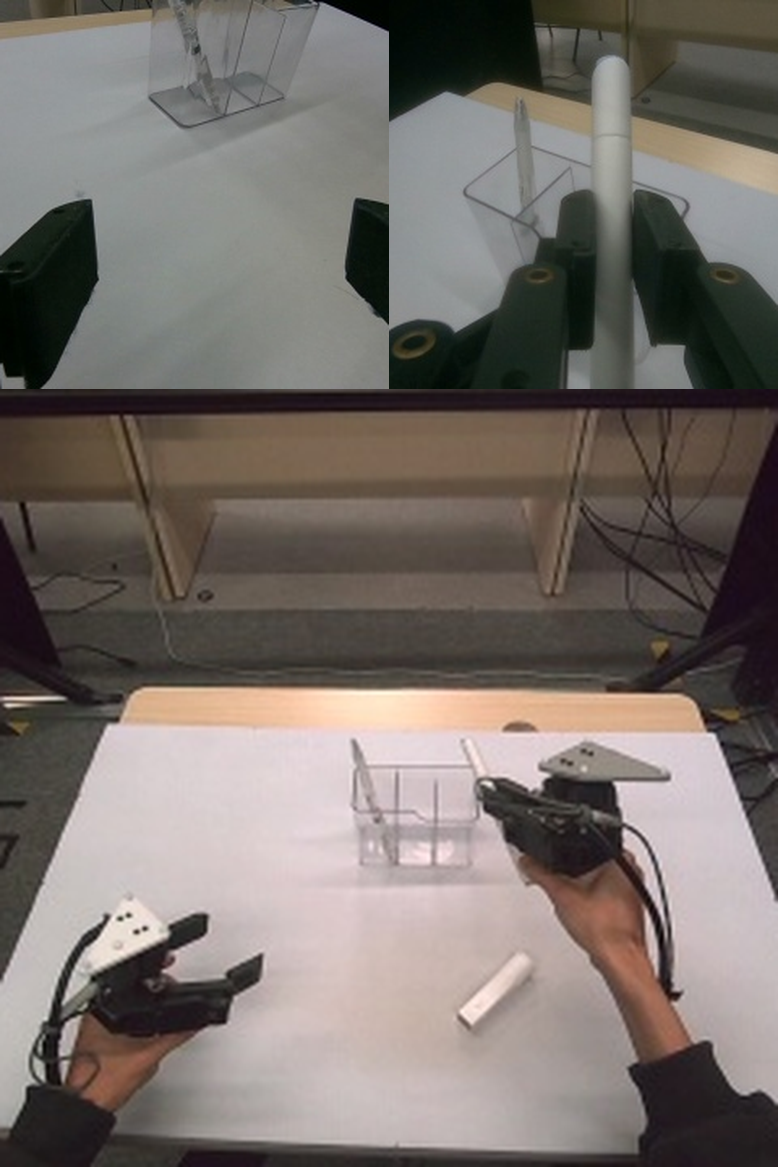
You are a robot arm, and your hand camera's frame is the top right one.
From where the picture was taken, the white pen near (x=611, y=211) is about 0.089m away.
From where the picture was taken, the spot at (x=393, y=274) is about 0.306m away.
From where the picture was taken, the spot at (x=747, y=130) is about 1.605m away.
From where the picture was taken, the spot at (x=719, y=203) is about 0.335m away.
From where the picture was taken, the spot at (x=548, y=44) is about 2.621m away.
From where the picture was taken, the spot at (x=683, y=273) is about 0.069m away.
